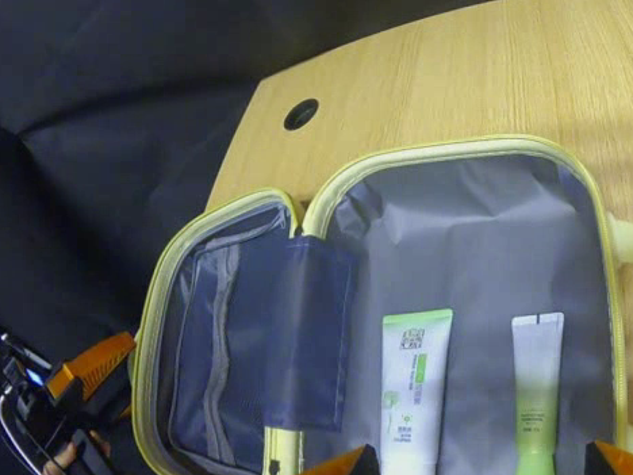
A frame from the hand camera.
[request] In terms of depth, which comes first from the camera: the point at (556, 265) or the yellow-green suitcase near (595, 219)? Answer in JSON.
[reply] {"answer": "yellow-green suitcase near (595, 219)"}
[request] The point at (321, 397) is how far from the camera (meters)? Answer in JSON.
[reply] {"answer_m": 0.304}
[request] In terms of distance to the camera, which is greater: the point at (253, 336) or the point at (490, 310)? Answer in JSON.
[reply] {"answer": "point at (253, 336)"}
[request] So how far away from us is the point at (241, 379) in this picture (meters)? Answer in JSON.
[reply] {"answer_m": 0.397}
